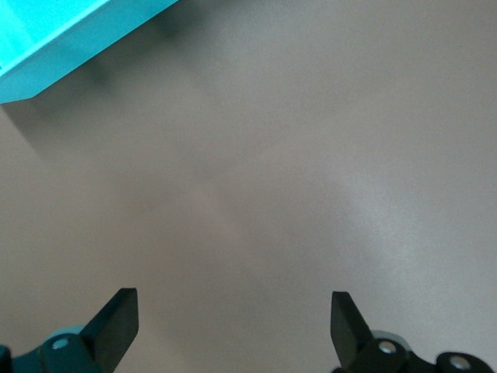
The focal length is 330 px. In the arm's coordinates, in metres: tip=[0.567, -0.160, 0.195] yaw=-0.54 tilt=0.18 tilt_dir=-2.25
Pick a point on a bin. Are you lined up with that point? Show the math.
Bin: pixel (58, 36)
Spot straight below the gripper: (250, 194)
Gap right in the picture ≈ -0.123 m
Gap up in the picture ≈ 0.144 m
Picture right, in the arm's axes = (cos(yaw), sin(yaw)) = (cos(-0.54), sin(-0.54)) = (0.858, -0.514)
Picture up, in the arm's axes = (-sin(yaw), cos(yaw)) = (0.514, 0.858)
Move = gap right × picture right + gap up × picture up = -0.123 × (0.858, -0.514) + 0.144 × (0.514, 0.858) = (-0.032, 0.187) m
Goal = tip + move = (0.567, -0.160) + (-0.032, 0.187) = (0.535, 0.027) m
Distance to move = √((-0.032)² + 0.187²) = 0.190 m
Lined up (within 0.02 m)? 0.190 ≥ 0.02, so no
